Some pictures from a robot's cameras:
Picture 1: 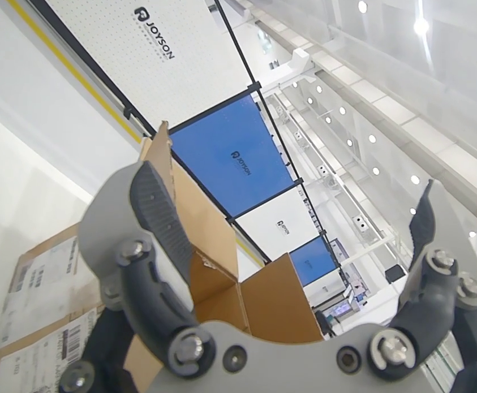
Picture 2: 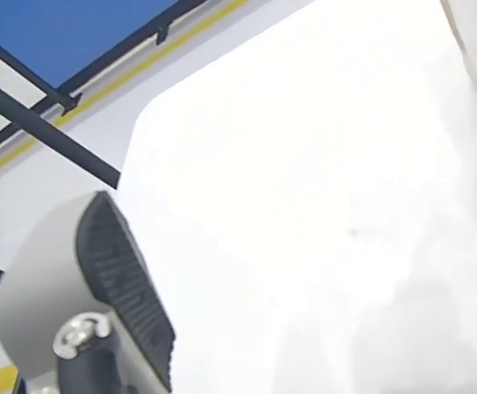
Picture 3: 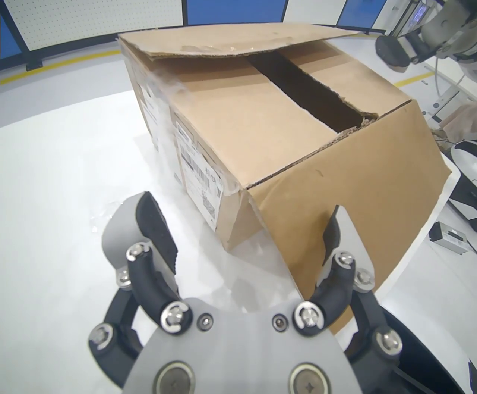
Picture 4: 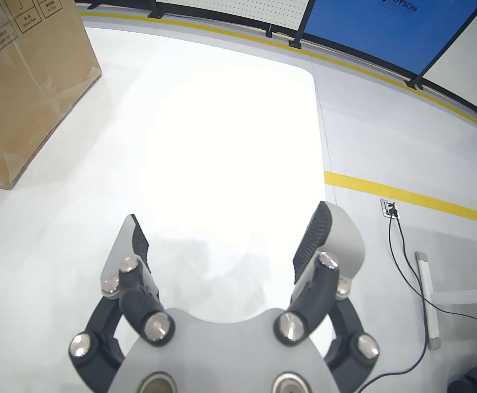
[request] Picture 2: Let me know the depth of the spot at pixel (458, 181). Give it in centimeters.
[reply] It's 20 centimeters away.
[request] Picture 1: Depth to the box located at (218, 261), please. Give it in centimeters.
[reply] About 52 centimeters.
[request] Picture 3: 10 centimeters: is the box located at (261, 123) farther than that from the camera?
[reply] Yep.
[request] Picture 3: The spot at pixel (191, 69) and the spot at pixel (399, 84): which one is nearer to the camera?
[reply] Should be the spot at pixel (191, 69).
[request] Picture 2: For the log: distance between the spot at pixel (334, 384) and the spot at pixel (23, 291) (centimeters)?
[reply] Looks like 14 centimeters.
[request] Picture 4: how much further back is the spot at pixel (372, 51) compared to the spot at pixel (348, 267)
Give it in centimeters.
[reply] Approximately 169 centimeters.
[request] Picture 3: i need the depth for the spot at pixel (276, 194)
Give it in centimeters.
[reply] Around 11 centimeters.
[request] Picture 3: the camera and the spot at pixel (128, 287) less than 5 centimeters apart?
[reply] Nope.
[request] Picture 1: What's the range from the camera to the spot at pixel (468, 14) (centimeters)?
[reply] Somewhere near 335 centimeters.
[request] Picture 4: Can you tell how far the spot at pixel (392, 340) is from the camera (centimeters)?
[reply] I'd say 69 centimeters.
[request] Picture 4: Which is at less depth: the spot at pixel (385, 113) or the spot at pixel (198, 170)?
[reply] That's the spot at pixel (198, 170).
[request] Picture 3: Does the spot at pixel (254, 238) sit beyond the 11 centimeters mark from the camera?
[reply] Yep.
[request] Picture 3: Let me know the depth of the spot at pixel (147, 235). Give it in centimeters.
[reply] That's 9 centimeters.
